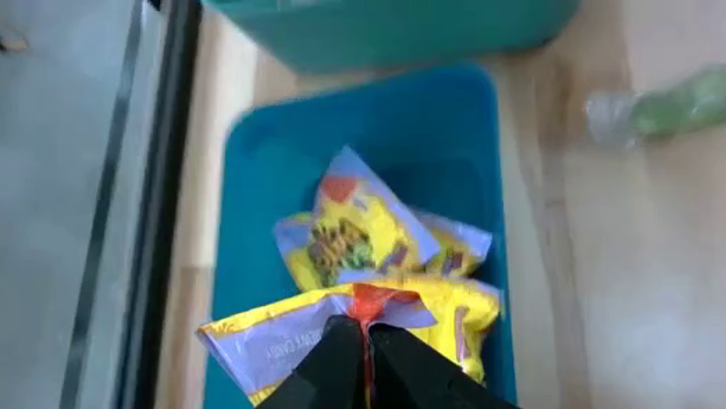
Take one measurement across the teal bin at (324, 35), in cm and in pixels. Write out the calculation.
Physical span ≈ 15.8 cm
Edges: (251, 36), (552, 36)
Apparent span = 552 − 251 = 301 px
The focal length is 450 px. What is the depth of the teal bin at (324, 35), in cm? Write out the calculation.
Depth = focal length × physical span ÷ apparent span = 450 × 15.8 ÷ 301 = 23.6 cm
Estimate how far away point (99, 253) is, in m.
1.547
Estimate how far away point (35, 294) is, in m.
1.629
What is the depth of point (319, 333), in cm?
10.9
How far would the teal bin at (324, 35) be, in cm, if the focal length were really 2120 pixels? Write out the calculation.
Depth = focal length × physical span ÷ apparent span = 2120 × 15.8 ÷ 301 = 111.3 cm
